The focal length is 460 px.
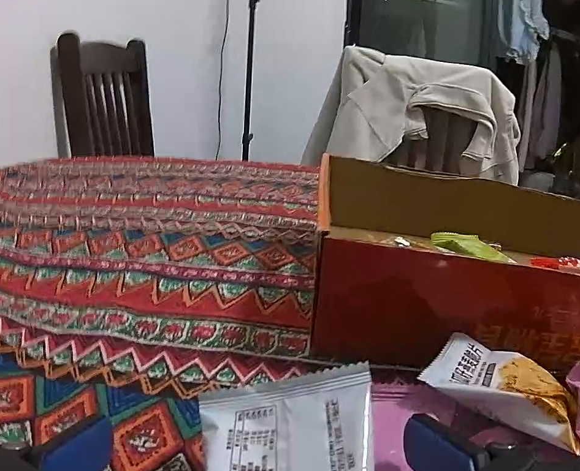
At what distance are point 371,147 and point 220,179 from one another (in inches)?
26.58

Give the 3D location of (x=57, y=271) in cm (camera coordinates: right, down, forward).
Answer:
(-17.7, 2.3, 31.9)

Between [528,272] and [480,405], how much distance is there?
8.0cm

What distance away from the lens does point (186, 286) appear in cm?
31.1

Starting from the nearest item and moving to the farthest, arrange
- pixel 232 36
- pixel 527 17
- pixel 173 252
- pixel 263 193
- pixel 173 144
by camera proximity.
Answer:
pixel 173 252, pixel 263 193, pixel 173 144, pixel 232 36, pixel 527 17

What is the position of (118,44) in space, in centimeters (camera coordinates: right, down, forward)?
(-40.1, -47.6, 98.9)

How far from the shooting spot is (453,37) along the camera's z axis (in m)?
1.93

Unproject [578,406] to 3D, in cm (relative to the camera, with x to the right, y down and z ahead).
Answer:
(12.5, 6.7, 15.8)

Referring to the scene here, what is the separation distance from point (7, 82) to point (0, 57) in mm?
46

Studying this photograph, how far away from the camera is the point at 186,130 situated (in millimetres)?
1511

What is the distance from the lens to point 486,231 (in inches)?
17.36

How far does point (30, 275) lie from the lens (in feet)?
1.01

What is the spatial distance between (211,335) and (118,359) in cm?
5.7

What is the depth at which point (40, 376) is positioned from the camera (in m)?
0.20

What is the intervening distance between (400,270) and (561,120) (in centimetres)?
383.2

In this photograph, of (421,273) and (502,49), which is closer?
(421,273)

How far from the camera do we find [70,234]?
1.274 ft

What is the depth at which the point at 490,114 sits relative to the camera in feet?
3.73

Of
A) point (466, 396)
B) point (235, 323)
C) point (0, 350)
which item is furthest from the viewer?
point (235, 323)

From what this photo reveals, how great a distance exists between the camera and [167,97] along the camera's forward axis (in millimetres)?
1347

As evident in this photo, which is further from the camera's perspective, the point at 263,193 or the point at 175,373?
the point at 263,193

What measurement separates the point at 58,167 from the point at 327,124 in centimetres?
76.7
